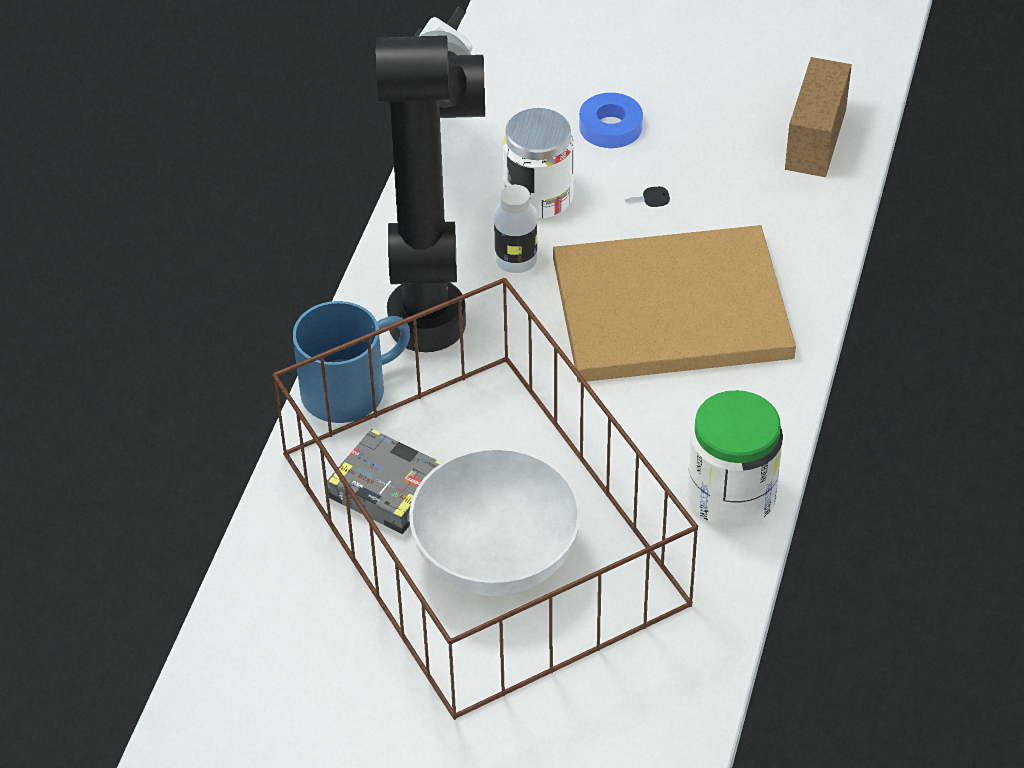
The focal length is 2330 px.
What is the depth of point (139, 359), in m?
3.190
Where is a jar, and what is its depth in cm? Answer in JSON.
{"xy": [540, 158], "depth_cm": 242.4}
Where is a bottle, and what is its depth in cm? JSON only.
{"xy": [515, 230], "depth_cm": 239.3}
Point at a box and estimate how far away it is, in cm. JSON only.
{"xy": [672, 303], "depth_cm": 238.1}
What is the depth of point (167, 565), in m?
2.958
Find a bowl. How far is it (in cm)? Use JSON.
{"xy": [495, 520], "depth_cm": 221.9}
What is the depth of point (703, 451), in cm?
215.6
